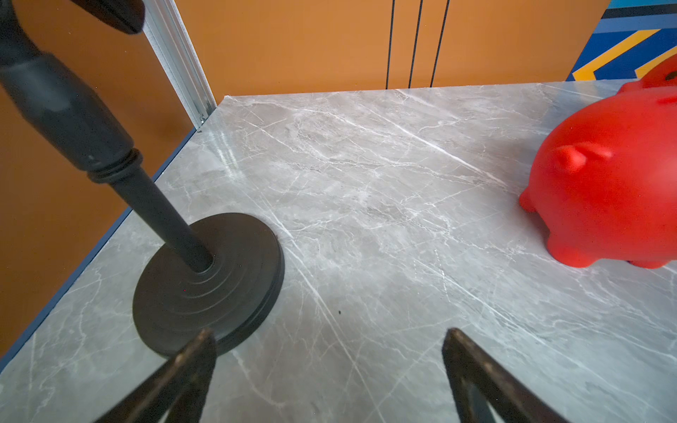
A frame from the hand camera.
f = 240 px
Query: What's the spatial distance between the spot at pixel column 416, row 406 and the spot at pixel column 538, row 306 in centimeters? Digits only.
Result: 10.7
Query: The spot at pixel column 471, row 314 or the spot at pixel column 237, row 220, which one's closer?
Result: spot at pixel column 471, row 314
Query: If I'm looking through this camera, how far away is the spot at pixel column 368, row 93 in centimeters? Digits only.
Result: 38.7
